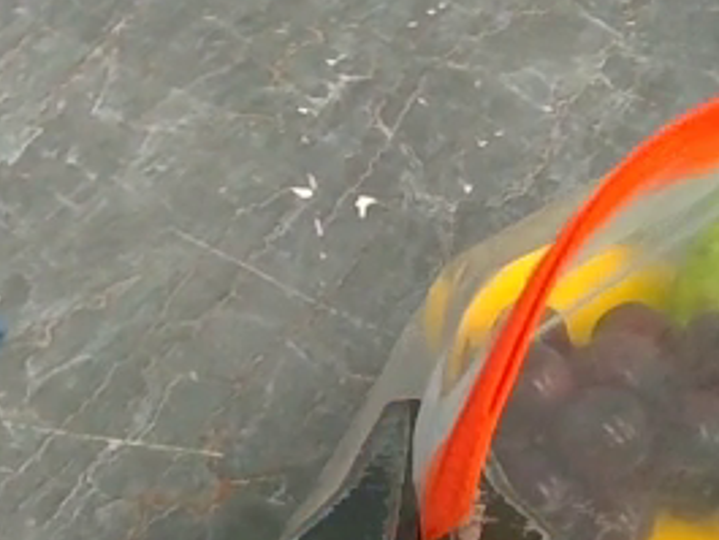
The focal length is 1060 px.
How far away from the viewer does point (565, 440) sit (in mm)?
200

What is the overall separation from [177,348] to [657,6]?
0.305 m

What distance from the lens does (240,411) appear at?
0.374 meters

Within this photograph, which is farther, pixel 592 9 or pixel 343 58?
pixel 592 9

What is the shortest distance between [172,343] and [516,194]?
159mm

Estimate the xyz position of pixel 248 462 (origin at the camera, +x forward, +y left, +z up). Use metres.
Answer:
(0.365, 0.037, -0.066)

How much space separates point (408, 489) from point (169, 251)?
0.990 feet

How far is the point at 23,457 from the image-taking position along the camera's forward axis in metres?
0.353

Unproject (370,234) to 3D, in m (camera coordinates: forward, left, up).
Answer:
(0.423, -0.005, 0.014)

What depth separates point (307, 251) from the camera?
1.357 ft

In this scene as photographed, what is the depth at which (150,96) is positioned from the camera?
1.443 ft

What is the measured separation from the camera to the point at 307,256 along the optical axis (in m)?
0.413

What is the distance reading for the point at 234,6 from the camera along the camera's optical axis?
47.4 cm

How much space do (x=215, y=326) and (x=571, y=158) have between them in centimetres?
17.7

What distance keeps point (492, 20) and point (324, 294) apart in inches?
6.93

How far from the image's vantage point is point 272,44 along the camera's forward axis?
0.466 metres

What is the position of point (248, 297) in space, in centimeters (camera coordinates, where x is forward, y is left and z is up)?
(39.9, 4.1, -1.0)

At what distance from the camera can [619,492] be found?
203mm

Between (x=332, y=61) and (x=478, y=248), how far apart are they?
0.364 ft
